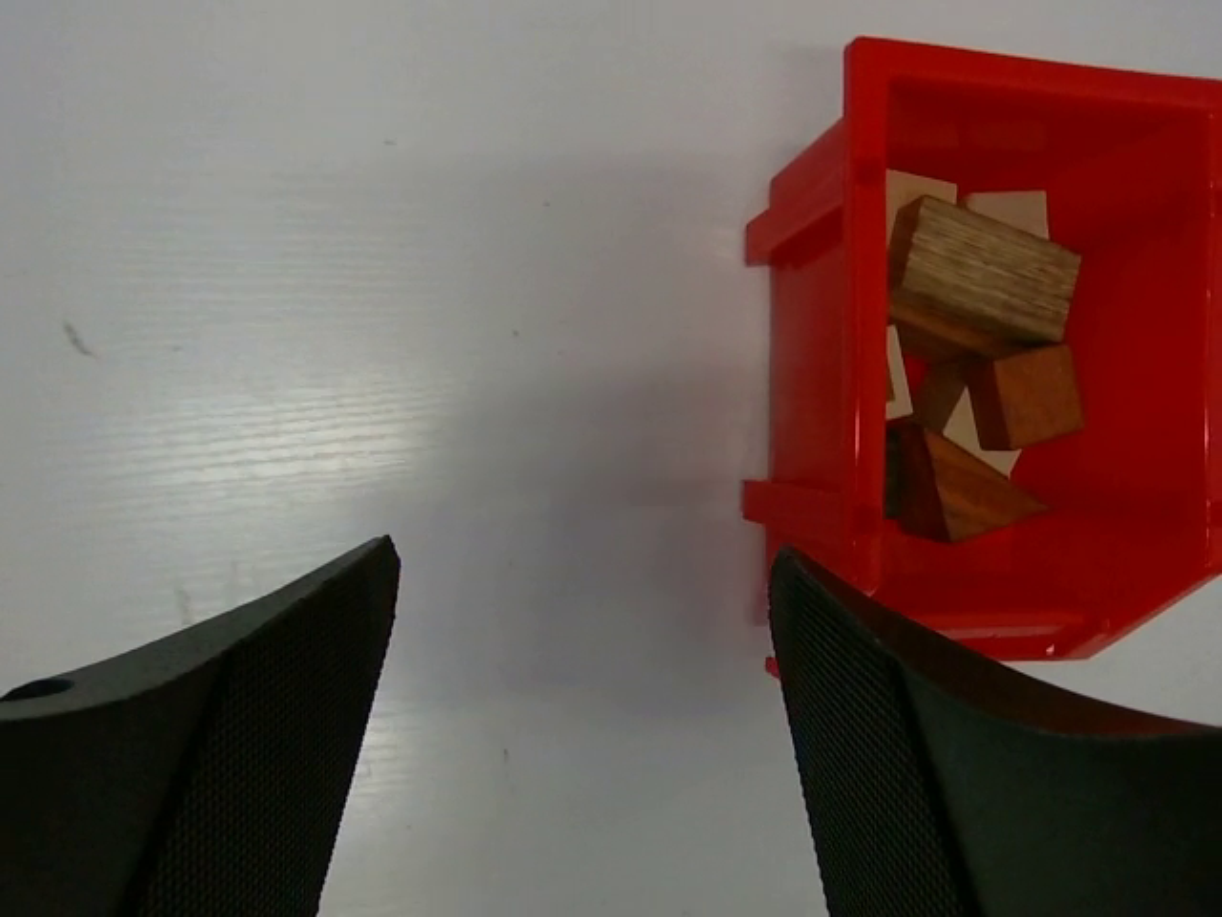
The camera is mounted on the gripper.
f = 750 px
the dark brown block at (x=1024, y=392) / the red bin at (x=1121, y=148) distance (cm): 7.7
the dark brown block at (x=1024, y=392) width estimate (cm): 3.1
